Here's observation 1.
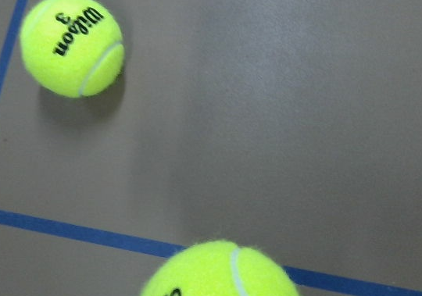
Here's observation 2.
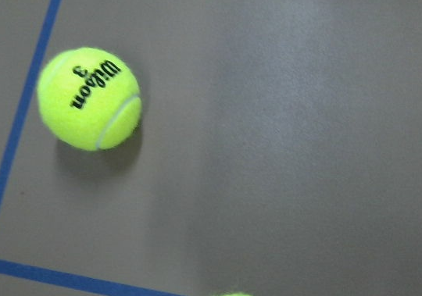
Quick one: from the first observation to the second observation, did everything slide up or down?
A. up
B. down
B.
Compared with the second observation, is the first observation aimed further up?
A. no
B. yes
A.
